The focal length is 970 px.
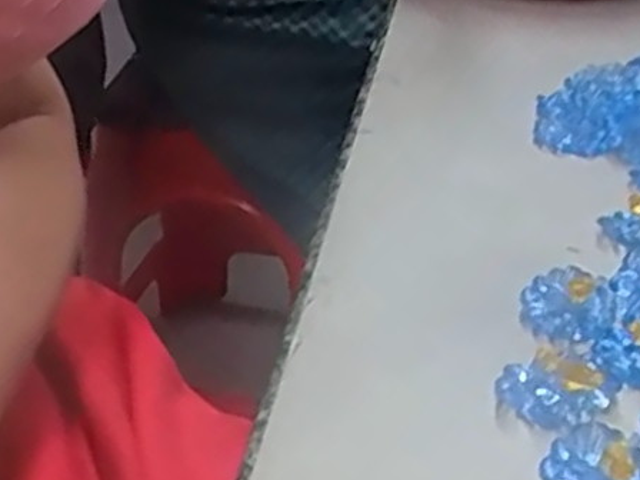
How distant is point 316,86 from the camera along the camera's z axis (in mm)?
916

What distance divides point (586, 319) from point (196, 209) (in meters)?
1.193

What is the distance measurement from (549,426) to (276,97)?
2.261 ft

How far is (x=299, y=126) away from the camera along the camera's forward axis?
951 mm

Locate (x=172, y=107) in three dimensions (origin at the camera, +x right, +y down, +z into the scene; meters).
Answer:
(-0.156, -0.139, 1.013)

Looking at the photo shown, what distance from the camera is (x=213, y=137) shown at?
0.996 meters

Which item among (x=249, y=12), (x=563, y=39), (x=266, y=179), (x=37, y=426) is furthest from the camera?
(x=266, y=179)

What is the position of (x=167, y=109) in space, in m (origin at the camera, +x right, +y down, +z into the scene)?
(-0.161, -0.139, 1.020)

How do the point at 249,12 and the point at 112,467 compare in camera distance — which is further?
the point at 249,12

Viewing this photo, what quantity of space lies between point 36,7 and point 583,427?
200mm

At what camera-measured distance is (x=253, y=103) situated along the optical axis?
96.3cm

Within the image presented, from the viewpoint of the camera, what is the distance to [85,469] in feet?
1.082

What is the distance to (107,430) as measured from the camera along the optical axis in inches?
13.73

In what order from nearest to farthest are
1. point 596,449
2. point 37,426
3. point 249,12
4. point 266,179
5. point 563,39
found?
point 596,449, point 37,426, point 563,39, point 249,12, point 266,179

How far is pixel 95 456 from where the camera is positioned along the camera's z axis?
33.7 centimetres

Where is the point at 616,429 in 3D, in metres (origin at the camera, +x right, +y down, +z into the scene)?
(0.087, 0.056, 0.288)

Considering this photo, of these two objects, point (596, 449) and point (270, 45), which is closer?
point (596, 449)

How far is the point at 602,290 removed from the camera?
0.344 m

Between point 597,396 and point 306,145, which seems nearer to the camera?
point 597,396

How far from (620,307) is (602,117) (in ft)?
0.446

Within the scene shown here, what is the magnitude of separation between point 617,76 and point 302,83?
46.4cm

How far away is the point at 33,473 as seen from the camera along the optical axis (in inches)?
12.45

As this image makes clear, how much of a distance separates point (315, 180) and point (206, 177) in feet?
0.433
